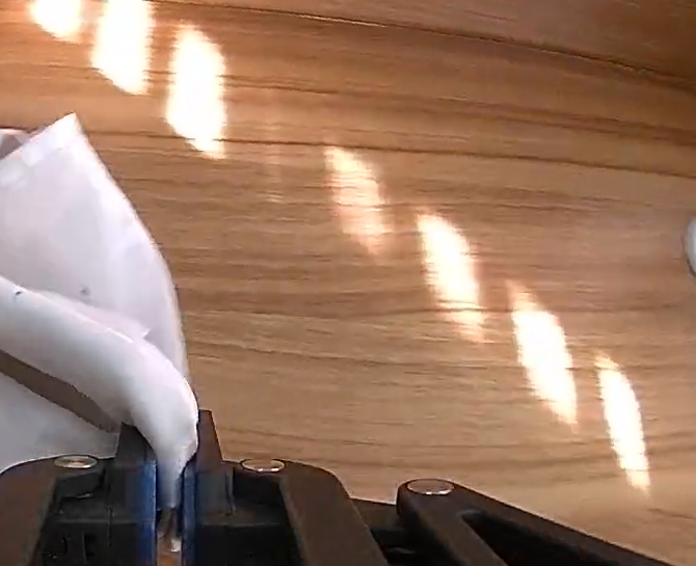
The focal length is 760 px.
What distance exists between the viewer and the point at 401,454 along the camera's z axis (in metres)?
0.293

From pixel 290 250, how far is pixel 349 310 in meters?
0.036

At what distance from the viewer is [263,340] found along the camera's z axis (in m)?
0.305

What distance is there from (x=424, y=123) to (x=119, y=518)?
0.332 meters

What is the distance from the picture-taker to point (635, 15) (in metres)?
0.449

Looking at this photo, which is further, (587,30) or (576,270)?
(587,30)

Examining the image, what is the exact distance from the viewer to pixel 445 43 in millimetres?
443

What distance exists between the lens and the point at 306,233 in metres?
0.340

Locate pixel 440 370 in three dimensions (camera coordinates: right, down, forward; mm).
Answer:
(39, 36, 319)

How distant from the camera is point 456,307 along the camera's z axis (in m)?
0.338

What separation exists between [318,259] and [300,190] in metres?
0.038

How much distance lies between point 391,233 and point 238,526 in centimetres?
26.3

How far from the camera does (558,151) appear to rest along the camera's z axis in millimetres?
415

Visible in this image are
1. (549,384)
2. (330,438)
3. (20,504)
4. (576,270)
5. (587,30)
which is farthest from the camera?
(587,30)

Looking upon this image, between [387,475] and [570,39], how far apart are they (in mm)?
307

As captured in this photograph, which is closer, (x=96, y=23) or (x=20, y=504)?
(x=20, y=504)

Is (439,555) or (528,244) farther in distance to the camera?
(528,244)

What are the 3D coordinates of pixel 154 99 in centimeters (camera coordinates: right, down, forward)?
(-9.2, -8.9, 36.2)

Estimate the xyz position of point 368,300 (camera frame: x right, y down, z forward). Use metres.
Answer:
(0.009, 0.007, 0.329)

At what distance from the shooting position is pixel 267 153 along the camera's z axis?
1.180ft

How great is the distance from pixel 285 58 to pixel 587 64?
202mm

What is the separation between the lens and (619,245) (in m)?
0.388

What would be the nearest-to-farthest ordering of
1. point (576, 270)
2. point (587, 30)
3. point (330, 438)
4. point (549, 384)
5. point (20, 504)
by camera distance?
1. point (20, 504)
2. point (330, 438)
3. point (549, 384)
4. point (576, 270)
5. point (587, 30)
